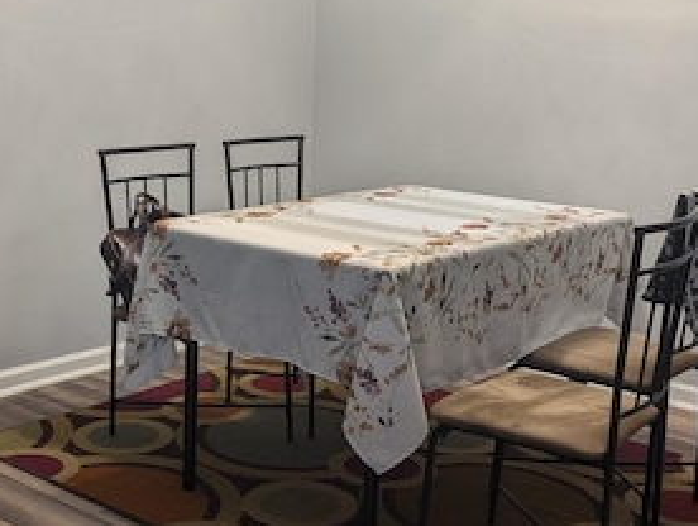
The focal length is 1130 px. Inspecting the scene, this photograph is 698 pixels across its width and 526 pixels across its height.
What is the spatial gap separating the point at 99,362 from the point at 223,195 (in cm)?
92

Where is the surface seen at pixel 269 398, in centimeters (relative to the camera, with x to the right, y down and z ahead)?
(-29, 49, 410)

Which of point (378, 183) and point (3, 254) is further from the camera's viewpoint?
point (378, 183)

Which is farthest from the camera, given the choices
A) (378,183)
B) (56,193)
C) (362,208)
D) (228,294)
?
(378,183)

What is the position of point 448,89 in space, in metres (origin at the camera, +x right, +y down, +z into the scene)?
(0.40, -0.69, 4.66)

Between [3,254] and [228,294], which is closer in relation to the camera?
[228,294]

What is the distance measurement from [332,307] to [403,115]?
225 centimetres

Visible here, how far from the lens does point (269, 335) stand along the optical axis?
286 cm

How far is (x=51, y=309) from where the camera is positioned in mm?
4241

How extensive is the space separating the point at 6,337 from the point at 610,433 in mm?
2407

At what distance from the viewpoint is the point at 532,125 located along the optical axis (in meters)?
4.46

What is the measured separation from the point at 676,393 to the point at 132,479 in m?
2.07

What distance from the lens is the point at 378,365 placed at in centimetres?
262

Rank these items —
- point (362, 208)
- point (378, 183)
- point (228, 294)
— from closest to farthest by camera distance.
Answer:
1. point (228, 294)
2. point (362, 208)
3. point (378, 183)

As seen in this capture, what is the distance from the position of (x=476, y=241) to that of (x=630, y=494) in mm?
969

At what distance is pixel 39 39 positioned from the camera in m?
3.99

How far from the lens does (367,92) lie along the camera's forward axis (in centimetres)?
495

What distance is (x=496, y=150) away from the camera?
457cm

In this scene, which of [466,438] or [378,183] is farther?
[378,183]

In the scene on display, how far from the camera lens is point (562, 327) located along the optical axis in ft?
10.9

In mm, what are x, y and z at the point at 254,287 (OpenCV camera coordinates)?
(-243, 62, 2876)

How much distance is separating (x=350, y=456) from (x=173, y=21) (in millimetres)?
1921

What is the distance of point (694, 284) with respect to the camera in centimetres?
275
